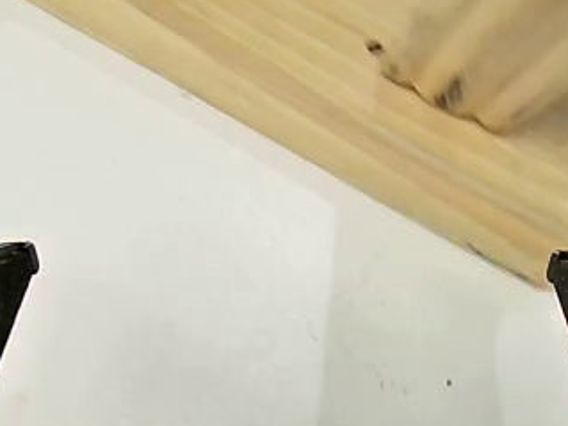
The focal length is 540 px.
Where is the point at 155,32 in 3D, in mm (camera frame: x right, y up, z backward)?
(-38, 53, -162)

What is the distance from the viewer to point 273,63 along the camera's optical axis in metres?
0.149

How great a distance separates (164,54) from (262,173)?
4.8 cm

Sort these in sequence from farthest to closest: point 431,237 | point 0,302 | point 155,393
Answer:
point 431,237 → point 155,393 → point 0,302

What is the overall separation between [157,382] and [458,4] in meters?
0.112

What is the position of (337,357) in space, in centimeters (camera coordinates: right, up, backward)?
(1.3, -3.5, -12.9)

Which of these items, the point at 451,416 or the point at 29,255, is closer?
the point at 29,255

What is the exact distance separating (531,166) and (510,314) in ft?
0.133

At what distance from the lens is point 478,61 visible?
0.439ft

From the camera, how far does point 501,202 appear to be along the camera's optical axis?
139 mm

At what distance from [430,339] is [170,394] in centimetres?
6.5

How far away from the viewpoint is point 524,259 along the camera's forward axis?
5.75 inches

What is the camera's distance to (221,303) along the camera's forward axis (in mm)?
132

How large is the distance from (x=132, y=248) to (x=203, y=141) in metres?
0.041

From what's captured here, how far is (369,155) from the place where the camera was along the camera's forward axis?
151 mm

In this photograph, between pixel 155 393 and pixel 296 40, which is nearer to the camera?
pixel 155 393

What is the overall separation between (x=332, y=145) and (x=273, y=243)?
0.112ft

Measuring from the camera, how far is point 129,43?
0.170 metres

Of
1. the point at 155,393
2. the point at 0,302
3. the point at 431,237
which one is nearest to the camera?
the point at 0,302

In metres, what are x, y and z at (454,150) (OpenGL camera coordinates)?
(0.046, 0.017, -0.142)

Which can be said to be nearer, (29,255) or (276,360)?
(29,255)

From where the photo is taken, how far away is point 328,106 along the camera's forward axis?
0.147m

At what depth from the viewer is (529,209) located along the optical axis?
5.39 inches
